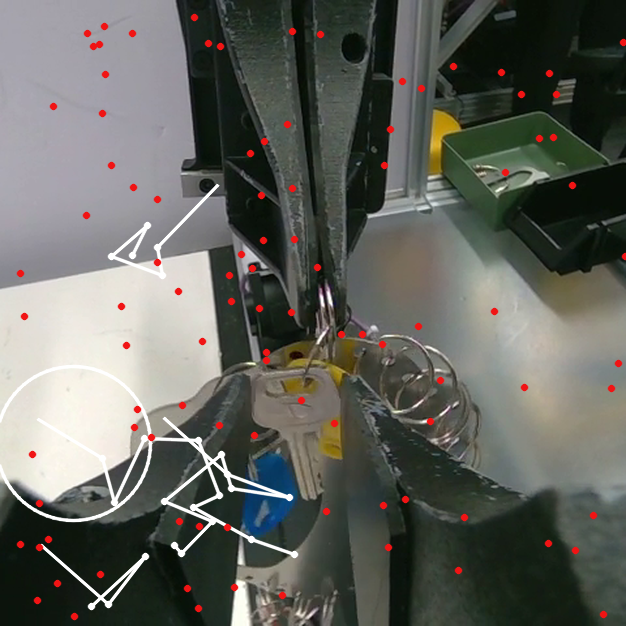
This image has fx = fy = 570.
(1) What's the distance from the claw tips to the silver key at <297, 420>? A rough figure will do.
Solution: 17 mm
